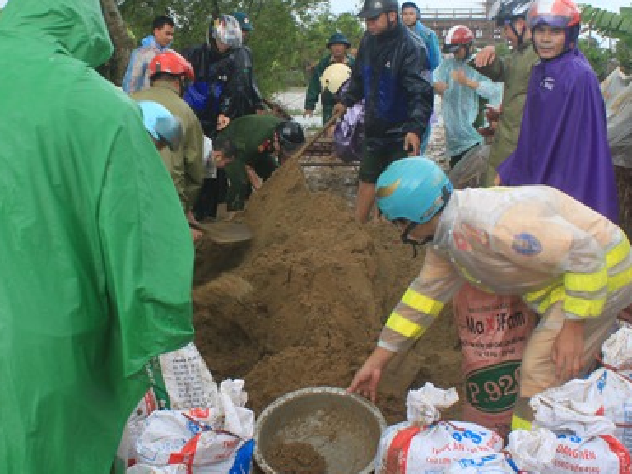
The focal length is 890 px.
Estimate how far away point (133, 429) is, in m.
2.604
